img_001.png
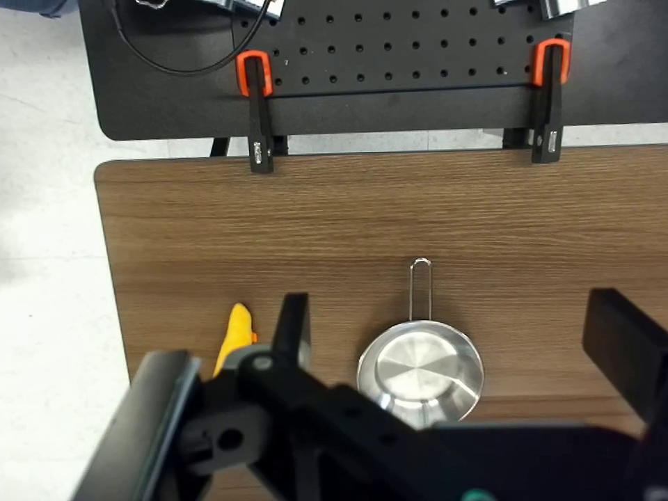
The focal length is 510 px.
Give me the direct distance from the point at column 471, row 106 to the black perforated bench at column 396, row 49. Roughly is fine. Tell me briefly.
9 cm

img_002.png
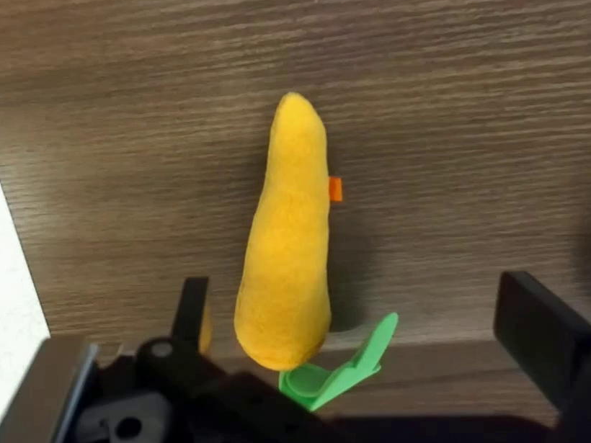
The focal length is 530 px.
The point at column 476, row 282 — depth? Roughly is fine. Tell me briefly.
Somewhere near 25 cm.

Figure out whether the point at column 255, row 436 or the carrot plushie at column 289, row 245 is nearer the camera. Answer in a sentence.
The point at column 255, row 436 is closer to the camera.

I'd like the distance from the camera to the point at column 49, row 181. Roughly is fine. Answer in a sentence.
I'd estimate 24 cm.

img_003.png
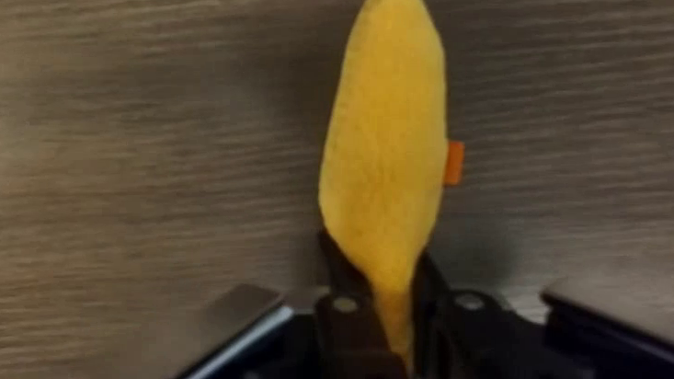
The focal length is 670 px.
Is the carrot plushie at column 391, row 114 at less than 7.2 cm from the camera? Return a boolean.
false

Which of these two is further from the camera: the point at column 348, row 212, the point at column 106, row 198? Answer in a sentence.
I think the point at column 106, row 198.

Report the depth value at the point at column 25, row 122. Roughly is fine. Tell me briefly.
Close to 17 cm.

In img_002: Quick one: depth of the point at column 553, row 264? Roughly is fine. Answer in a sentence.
That's 24 cm.

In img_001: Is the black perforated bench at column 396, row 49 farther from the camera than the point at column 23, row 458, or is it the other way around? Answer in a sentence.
The point at column 23, row 458 is more distant.

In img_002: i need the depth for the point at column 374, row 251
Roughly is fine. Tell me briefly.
About 24 cm from the camera.

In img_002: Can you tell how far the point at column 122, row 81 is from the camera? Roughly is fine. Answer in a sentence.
I'd say 22 cm.

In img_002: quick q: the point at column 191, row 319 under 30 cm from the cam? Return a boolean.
true

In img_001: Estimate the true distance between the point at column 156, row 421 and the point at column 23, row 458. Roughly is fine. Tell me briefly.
Straight line: 182 cm.

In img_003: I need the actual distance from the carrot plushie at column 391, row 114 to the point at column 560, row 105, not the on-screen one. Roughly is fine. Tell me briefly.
Around 5 cm, point to point.

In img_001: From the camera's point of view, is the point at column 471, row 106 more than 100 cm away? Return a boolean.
false

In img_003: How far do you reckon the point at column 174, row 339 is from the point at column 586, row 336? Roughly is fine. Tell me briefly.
Just about 7 cm.

